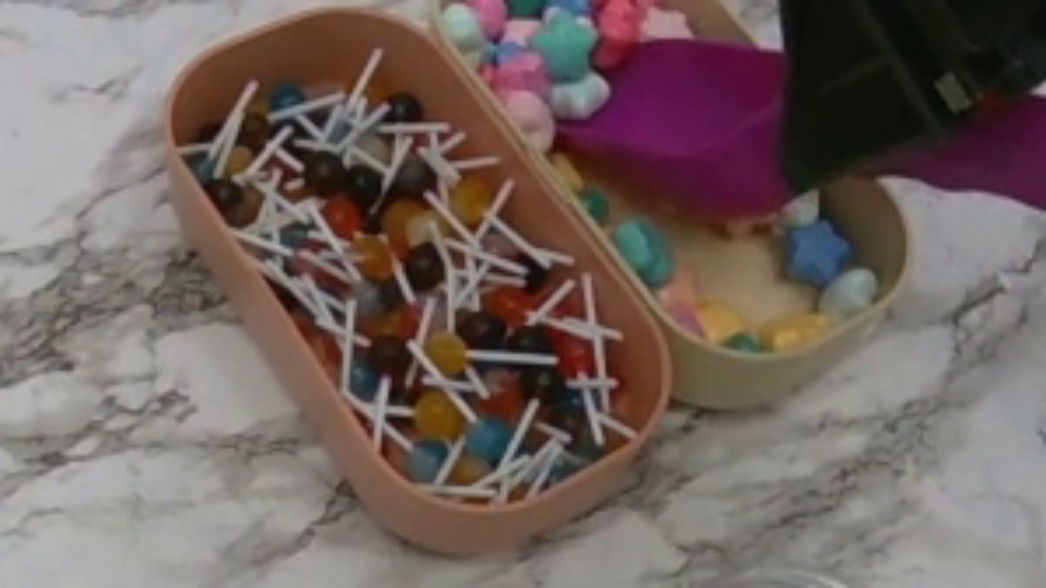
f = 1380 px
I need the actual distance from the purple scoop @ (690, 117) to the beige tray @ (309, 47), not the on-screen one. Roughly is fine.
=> Approximately 13 cm.
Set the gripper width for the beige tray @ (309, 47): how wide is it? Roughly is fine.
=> 11 cm wide.
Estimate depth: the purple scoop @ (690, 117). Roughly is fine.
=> Approximately 45 cm.
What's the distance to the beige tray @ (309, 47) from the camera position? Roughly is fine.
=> I'd say 47 cm.
